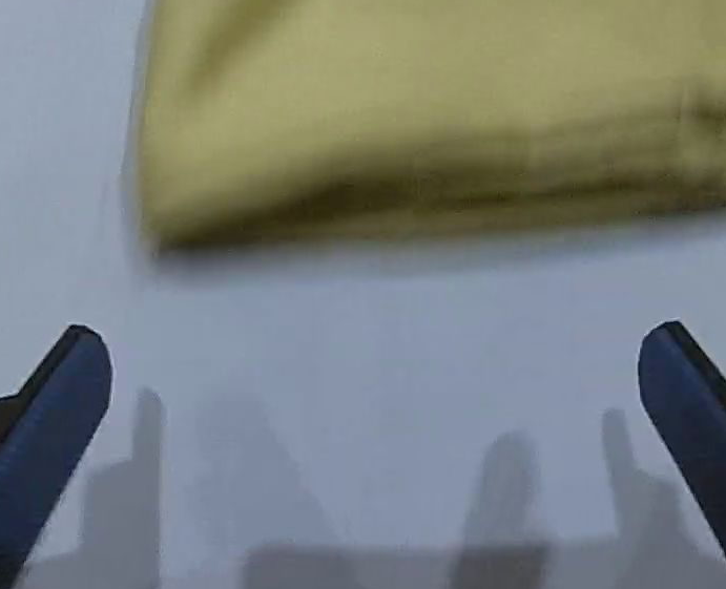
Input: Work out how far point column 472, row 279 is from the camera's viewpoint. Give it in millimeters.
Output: about 164 millimeters
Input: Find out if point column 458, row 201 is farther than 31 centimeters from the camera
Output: nope
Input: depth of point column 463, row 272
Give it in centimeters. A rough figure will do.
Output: about 16 centimeters
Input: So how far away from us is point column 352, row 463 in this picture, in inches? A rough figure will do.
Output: about 6 inches
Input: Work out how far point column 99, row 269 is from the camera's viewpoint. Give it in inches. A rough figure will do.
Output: about 6 inches
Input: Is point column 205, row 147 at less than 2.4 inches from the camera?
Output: nope
